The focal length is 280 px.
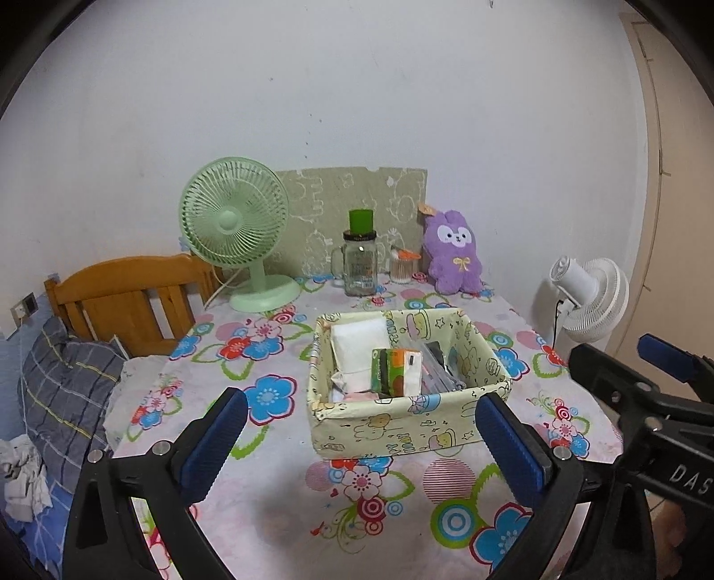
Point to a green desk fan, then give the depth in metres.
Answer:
[237,232], 0.432 metres

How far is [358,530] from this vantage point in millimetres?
194

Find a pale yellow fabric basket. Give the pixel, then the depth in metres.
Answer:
(401, 426), 0.236 metres

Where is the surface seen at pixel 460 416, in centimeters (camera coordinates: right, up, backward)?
(9.7, -10.1, -23.9)

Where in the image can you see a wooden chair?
(121, 299)

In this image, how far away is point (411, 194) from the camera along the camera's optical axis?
64.1 centimetres

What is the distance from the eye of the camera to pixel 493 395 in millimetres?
98

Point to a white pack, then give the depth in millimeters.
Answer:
(359, 346), 327 millimeters

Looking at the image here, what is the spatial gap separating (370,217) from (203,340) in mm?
414

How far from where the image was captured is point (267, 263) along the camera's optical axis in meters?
0.697

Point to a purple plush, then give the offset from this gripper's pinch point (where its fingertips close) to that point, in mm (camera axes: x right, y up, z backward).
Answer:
[452, 254], offset (213, 165, -466)

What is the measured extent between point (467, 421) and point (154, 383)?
1.526 ft

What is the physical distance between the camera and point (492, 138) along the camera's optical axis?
56.8 centimetres

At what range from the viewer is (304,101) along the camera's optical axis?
0.502 m

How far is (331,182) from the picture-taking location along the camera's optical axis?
61.3 centimetres

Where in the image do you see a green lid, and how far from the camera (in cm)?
(361, 221), 54.2 cm

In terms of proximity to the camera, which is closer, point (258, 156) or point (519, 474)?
point (519, 474)

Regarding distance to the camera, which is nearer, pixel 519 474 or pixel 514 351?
pixel 519 474

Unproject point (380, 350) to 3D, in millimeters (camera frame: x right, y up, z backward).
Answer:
(24, -45, -320)

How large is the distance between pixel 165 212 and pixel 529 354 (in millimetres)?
916

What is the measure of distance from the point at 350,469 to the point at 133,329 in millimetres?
904

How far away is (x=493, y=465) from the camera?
24.4cm

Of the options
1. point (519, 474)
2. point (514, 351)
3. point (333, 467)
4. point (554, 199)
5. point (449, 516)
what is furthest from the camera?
point (554, 199)
